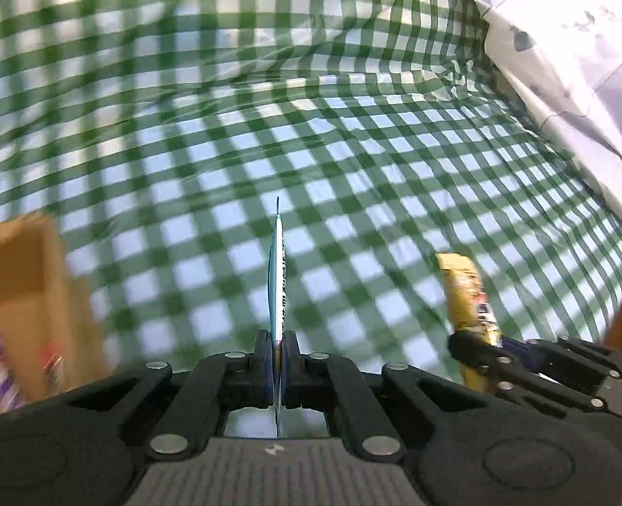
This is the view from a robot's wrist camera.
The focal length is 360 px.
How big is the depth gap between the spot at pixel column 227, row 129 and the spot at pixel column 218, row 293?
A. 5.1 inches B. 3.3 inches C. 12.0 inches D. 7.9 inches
A. 5.1 inches

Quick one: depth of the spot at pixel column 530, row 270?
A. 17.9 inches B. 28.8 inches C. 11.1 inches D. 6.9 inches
A. 17.9 inches

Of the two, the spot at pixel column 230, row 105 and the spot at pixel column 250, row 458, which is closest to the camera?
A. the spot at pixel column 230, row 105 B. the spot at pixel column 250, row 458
B. the spot at pixel column 250, row 458

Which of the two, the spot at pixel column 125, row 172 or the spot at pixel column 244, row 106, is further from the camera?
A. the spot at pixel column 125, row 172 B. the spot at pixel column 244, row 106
B. the spot at pixel column 244, row 106

